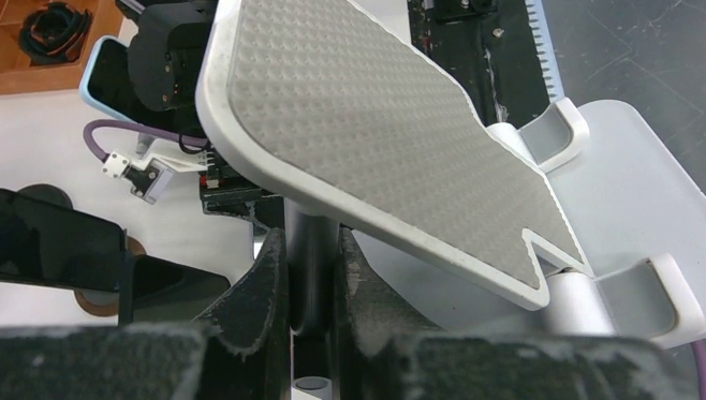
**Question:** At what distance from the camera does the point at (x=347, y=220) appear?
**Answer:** 6.1 cm

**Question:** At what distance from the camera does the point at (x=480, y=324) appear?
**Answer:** 11.8 cm

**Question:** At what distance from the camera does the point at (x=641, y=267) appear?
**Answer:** 9.8 cm

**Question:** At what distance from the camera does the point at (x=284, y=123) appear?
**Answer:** 6.0 cm

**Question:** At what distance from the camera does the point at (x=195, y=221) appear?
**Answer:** 51.5 cm

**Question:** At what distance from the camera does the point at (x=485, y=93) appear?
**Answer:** 50.5 cm

